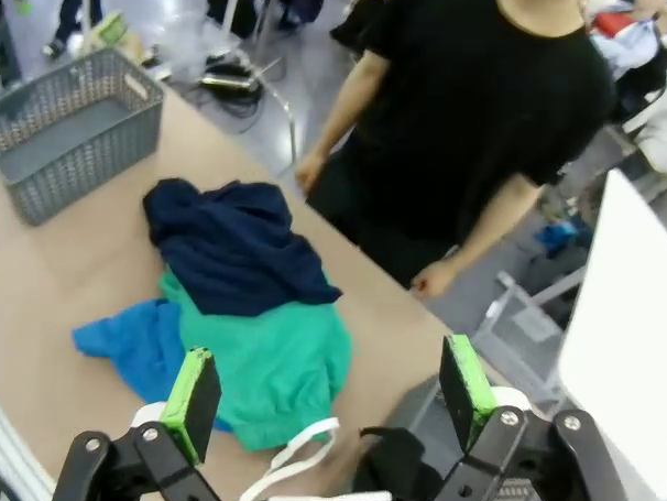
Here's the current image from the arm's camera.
Q1. does point (247,333) exceed 60 cm in distance from the camera
Write 1 for yes and 0 for no.
A1. 0

Q2. does point (361,339) exceed 100 cm in distance from the camera
Write 1 for yes and 0 for no.
A2. 0

Q3. does point (166,281) exceed 40 cm in distance from the camera
Write 1 for yes and 0 for no.
A3. 1

Q4. does point (422,377) exceed 42 cm in distance from the camera
Write 1 for yes and 0 for no.
A4. 1

